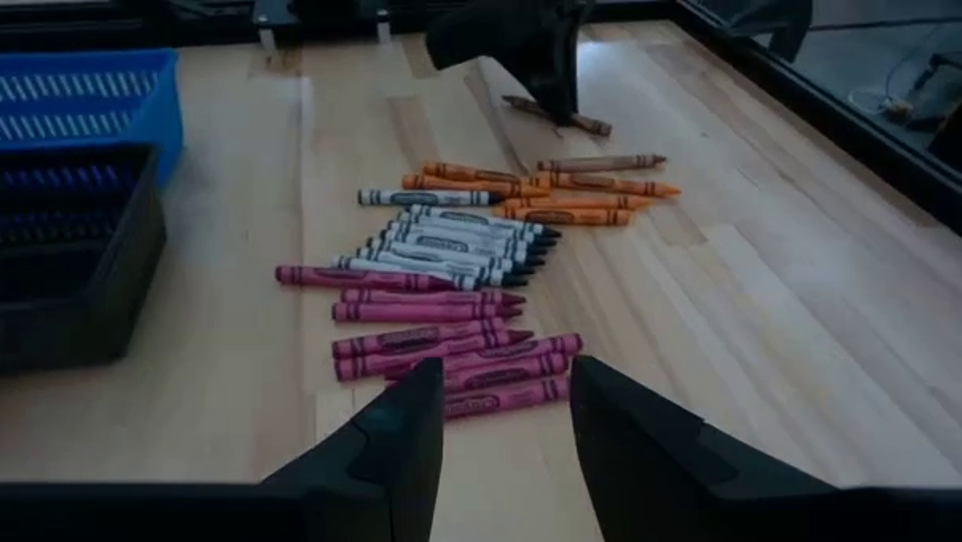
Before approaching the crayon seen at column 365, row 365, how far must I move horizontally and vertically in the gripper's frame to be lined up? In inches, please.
2.0 inches to the left, then 2.2 inches down
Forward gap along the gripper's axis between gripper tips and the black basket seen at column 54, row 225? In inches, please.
Around 6.8 inches
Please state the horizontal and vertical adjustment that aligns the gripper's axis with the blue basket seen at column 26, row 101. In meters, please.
0.292 meters to the left, then 0.053 meters up
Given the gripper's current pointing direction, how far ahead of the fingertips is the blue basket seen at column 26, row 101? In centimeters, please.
Around 25.9 centimeters
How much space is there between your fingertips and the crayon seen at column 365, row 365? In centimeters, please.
Around 12.8 centimeters
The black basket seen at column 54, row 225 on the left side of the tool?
Yes
